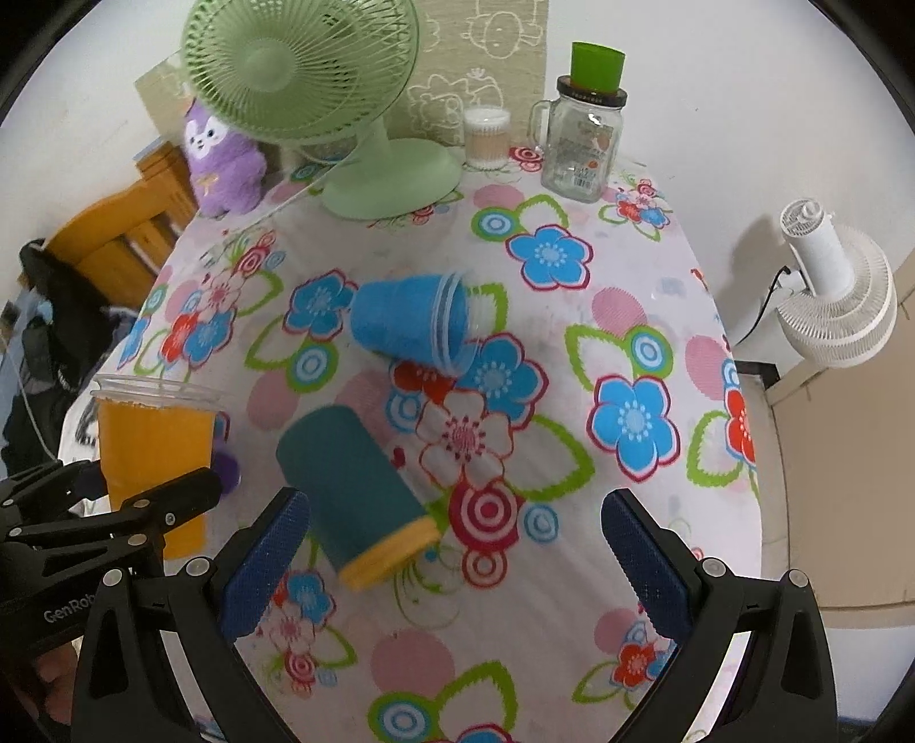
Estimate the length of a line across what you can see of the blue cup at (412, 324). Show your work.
Physical span ≈ 5.8 cm
Opposite edges: (412, 276), (412, 361)
Span in pixels = 361 − 276 = 85 px
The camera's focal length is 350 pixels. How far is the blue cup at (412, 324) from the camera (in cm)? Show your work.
Distance = focal length × physical span ÷ span in pixels = 350 × 5.8 ÷ 85 = 23.9 cm
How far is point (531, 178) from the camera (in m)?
0.370
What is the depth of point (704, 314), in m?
0.279
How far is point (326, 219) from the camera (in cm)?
36.0
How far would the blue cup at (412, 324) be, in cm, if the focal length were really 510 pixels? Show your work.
Distance = focal length × physical span ÷ span in pixels = 510 × 5.8 ÷ 85 = 34.8 cm
